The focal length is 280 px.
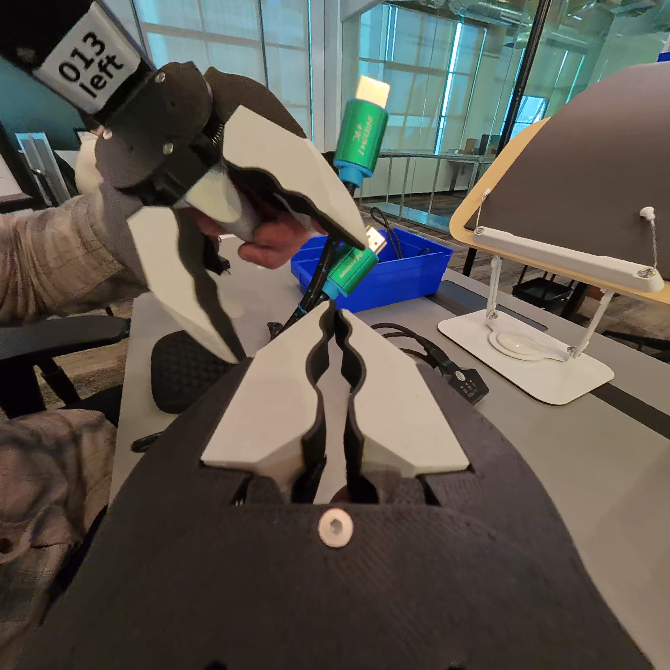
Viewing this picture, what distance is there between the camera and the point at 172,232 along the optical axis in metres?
0.14

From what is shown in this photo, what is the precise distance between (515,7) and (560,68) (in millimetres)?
1095

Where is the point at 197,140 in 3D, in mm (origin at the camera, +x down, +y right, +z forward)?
(-96, -68, 139)

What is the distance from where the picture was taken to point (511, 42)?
15.722 ft

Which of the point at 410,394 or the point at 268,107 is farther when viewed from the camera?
the point at 268,107

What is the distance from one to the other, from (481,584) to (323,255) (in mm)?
126

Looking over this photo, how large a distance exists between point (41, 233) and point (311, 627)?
38.2cm

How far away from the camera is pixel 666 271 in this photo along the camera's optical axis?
0.951 feet

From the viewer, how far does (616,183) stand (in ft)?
1.15

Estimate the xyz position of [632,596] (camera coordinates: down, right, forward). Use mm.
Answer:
(200, 228, 215)

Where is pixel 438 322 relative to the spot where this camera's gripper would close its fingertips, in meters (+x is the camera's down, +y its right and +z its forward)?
(-0.010, 0.199, 0.391)

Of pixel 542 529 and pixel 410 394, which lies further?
pixel 410 394

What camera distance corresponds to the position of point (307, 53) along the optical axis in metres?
4.33

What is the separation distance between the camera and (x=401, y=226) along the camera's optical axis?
13.581 feet

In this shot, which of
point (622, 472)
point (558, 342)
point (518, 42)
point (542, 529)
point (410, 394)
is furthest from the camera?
point (518, 42)

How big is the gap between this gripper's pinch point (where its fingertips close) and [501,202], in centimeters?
42.0

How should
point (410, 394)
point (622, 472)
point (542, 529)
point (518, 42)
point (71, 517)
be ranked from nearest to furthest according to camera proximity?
point (542, 529), point (410, 394), point (71, 517), point (622, 472), point (518, 42)

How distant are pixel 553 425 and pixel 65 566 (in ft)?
1.73

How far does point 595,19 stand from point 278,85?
171.45 inches

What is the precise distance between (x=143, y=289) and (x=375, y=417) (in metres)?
0.35

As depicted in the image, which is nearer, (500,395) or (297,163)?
(297,163)

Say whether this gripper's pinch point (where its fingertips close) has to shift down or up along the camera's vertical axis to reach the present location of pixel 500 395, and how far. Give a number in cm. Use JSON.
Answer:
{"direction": "down", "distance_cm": 9.8}

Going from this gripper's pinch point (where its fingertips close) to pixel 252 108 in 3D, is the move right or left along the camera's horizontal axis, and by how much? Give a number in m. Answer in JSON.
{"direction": "left", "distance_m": 0.039}

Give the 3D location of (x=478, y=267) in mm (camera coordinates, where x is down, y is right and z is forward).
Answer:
(-677, 1428, 2803)

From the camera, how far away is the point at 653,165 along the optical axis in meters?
0.34

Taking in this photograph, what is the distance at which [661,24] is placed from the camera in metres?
3.33

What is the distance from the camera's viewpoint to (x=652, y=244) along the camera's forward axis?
0.30 meters
